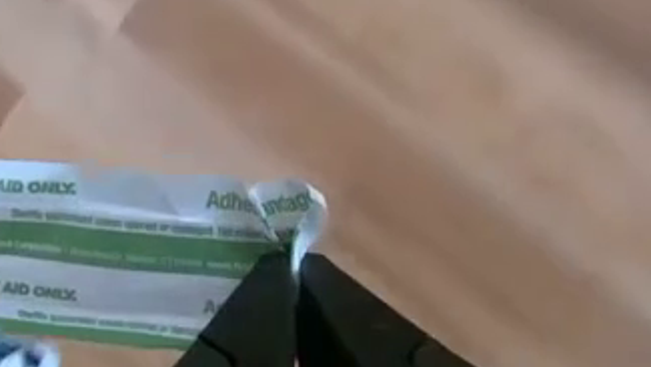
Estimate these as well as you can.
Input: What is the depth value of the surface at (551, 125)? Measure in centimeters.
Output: 23.1 centimeters.
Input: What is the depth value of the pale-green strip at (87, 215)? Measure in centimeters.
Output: 11.0 centimeters.
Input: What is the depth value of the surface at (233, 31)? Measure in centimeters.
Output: 24.8 centimeters.
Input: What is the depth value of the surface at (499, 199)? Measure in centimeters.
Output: 23.3 centimeters.
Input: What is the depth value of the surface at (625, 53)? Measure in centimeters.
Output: 23.0 centimeters.
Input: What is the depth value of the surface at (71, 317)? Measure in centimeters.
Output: 11.6 centimeters.
